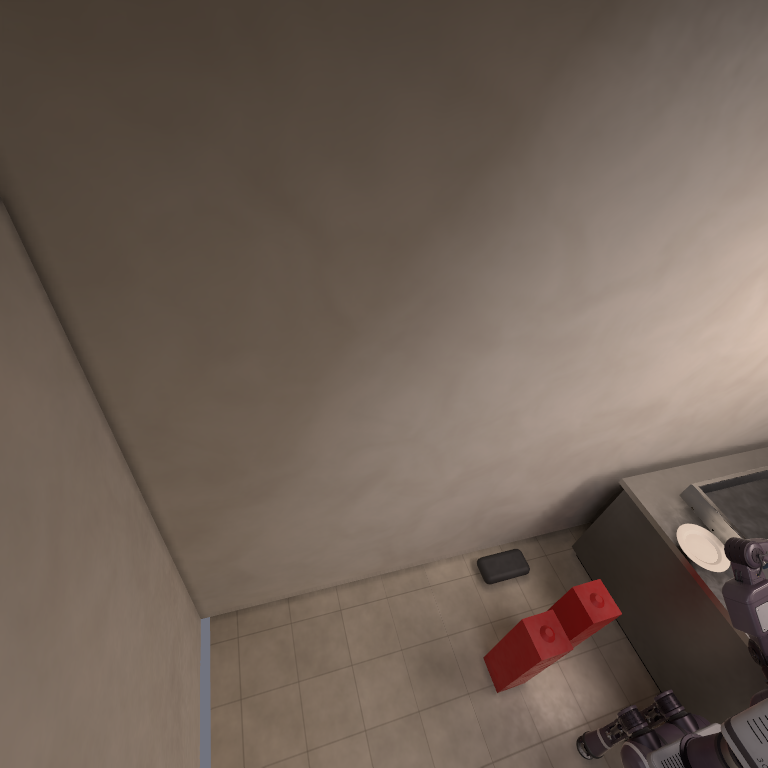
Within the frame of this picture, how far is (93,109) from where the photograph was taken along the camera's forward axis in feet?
2.572

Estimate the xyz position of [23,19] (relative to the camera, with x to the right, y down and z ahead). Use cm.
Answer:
(-58.3, -59.0, 68.4)

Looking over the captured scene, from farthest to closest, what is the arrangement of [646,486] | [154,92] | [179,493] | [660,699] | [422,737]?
[646,486]
[422,737]
[660,699]
[179,493]
[154,92]

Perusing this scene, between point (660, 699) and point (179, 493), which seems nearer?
point (179, 493)

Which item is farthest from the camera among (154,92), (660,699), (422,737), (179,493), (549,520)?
(549,520)

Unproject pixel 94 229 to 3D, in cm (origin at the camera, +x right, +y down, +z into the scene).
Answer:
(-63.0, -33.6, 92.0)

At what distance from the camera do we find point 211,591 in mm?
2259

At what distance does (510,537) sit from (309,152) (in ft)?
9.269

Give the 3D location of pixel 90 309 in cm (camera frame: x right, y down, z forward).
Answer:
(-72.1, -18.3, 103.8)

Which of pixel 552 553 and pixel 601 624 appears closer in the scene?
pixel 601 624

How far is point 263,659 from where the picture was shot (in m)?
2.360

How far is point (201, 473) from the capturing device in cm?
157.7

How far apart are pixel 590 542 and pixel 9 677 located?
3029 mm

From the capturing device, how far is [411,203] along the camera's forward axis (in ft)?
3.562

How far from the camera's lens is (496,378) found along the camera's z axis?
1.691 meters

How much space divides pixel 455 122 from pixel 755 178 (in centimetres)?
109.5

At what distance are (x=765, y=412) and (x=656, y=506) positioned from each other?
1154 millimetres

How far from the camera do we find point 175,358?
120.3 cm

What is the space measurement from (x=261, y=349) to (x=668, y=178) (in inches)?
51.89

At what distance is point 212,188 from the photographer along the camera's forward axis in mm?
931

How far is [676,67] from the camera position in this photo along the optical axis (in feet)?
3.410

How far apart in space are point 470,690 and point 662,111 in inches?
108.77

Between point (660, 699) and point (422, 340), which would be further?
point (660, 699)
